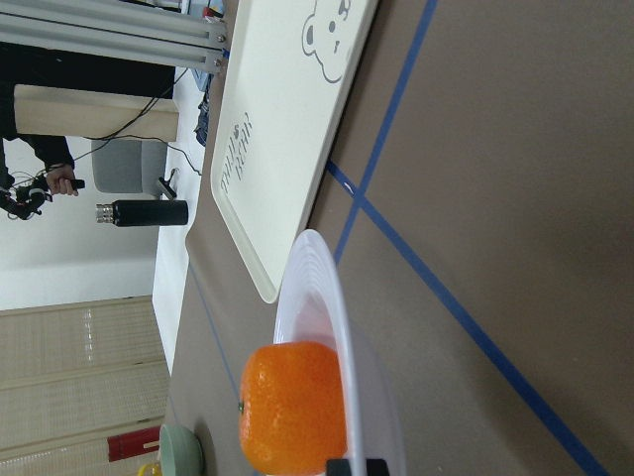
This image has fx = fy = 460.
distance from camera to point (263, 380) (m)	0.189
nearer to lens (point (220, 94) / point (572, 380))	point (572, 380)
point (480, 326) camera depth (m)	0.269
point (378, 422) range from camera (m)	0.162
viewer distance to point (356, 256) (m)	0.380
